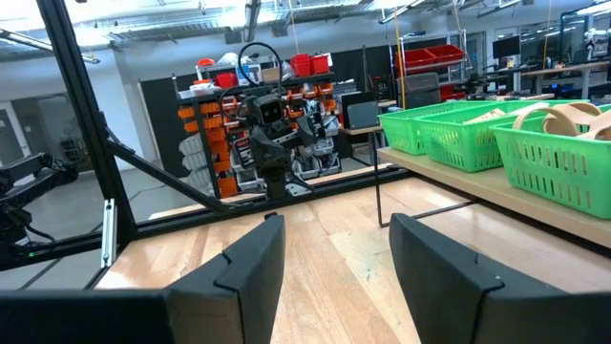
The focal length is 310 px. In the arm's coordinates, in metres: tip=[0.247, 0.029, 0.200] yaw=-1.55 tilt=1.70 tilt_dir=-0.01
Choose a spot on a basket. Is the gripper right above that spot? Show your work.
Basket: pixel (557, 165)
Going straight down, the gripper lands: below the picture
Gap right in the picture ≈ 0.169 m
Gap up in the picture ≈ 0.118 m
Picture right, in the arm's axes = (cos(yaw), sin(yaw)) = (cos(-1.55), sin(-1.55)) = (0.021, -1.000)
Picture up, in the arm's axes = (-sin(yaw), cos(yaw)) = (1.000, 0.021)
Move = gap right · picture right + gap up · picture up = 0.169 · (0.021, -1.000) + 0.118 · (1.000, 0.021) = (0.122, -0.167) m
Goal = tip + move = (0.247, 0.029) + (0.122, -0.167) = (0.369, -0.138) m
Distance to move = √(0.122² + (-0.167)²) = 0.207 m
Lined up (within 0.02 m)? 0.207 ≥ 0.02, so no
